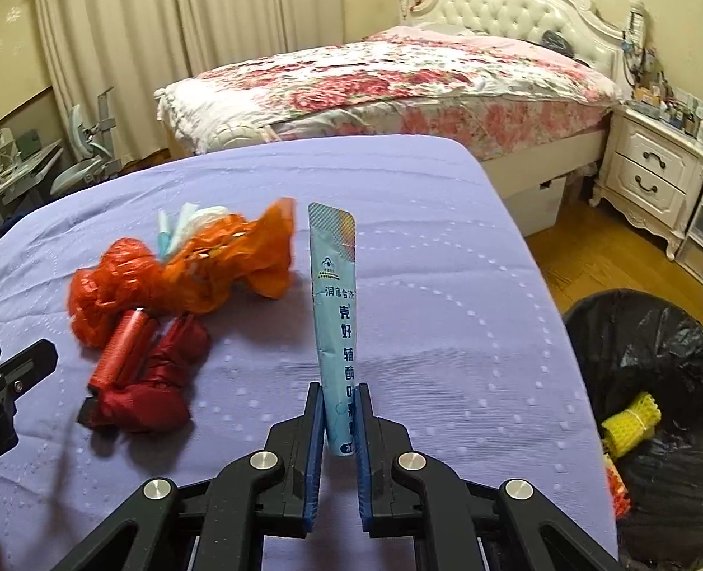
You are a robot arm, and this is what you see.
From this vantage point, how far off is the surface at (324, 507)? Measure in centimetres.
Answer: 10.6 centimeters.
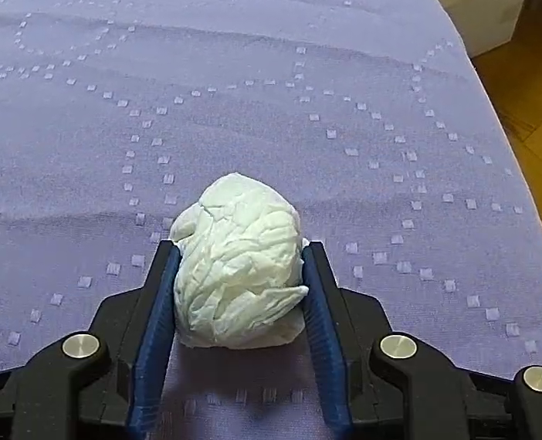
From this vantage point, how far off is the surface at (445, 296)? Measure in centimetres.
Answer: 13.3 centimeters.
